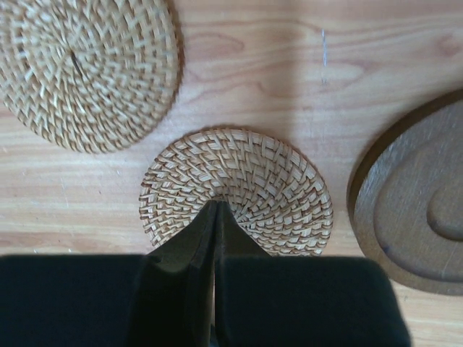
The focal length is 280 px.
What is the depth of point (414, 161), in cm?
12.2
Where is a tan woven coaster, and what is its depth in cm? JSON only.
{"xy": [277, 195], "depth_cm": 14.4}
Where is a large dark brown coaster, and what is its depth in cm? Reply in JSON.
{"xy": [406, 191], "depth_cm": 12.9}
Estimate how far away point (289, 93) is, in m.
0.125
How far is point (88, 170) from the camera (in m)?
0.161
